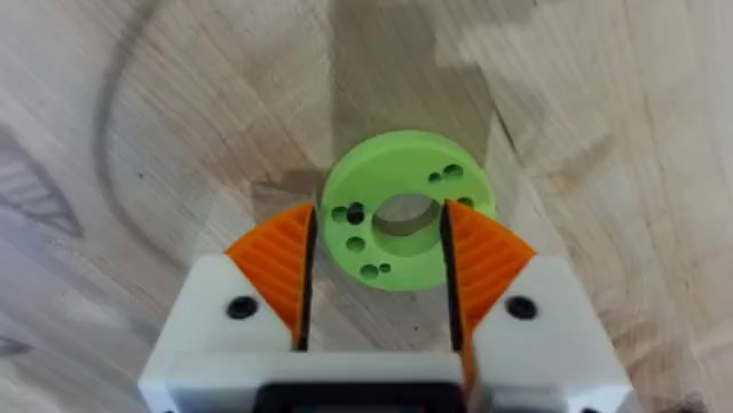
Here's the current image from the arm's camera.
Input: Can you tell me which is farther away, the spot at (126, 218) or the spot at (88, 92)?
Output: spot at (126, 218)
Input: I'm checking: the spot at (138, 111) further than 100 millimetres from the camera? Write 1 for yes and 0 for no.
Output: 1
Input: Need depth of the spot at (651, 60) from the camera. I need it in mm. A rough figure will do. Digits only.
Output: 199
Input: Estimate how far from the lens the spot at (9, 242) is. I need it in mm. A rough figure will do. Digits only.
Output: 223
